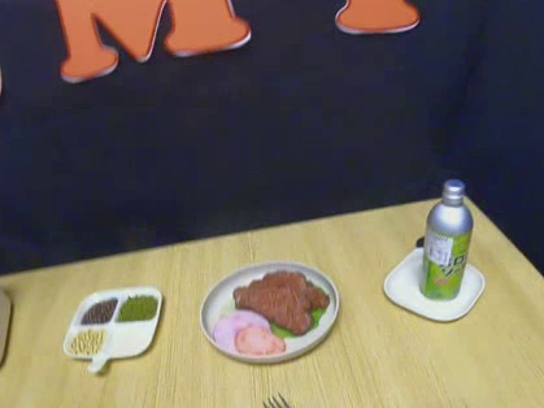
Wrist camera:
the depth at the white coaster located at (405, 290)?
roughly 584 millimetres
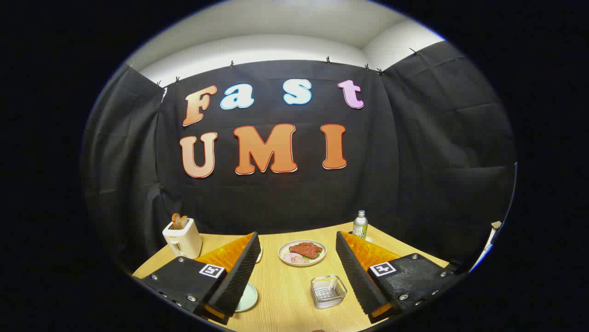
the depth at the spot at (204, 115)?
roughly 792 millimetres
